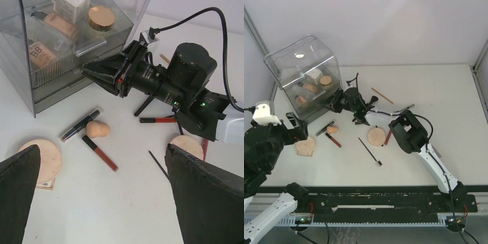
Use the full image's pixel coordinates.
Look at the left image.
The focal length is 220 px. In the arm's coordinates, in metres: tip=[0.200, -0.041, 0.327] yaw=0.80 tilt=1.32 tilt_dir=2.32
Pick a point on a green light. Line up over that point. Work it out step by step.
Green light: at (202, 104)
Going straight down, the gripper lands at: (67, 197)
Gap right in the image ≈ 0.196 m
Gap up in the image ≈ 0.130 m
Image right, in the arm's axes = (cos(yaw), sin(yaw)) = (cos(0.80), sin(0.80)) = (0.697, 0.717)
Image up, in the arm's axes = (-sin(yaw), cos(yaw)) = (-0.717, 0.697)
Move = gap right * image right + gap up * image up = 0.196 * (0.697, 0.717) + 0.130 * (-0.717, 0.697) = (0.043, 0.231) m
New position = tip + move = (0.200, -0.041) + (0.043, 0.231) = (0.243, 0.190) m
Length of the move = sqrt(0.043^2 + 0.231^2) = 0.235 m
Already lined up (within 0.02 m)? 0.235 >= 0.02, so no
